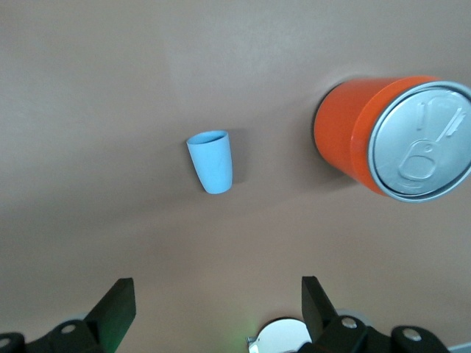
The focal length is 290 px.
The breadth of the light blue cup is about 0.070 metres.
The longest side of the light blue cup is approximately 0.121 metres.
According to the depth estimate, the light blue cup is 0.502 metres from the camera.
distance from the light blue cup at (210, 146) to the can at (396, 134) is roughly 0.288 metres
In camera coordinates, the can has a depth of 0.378 metres.
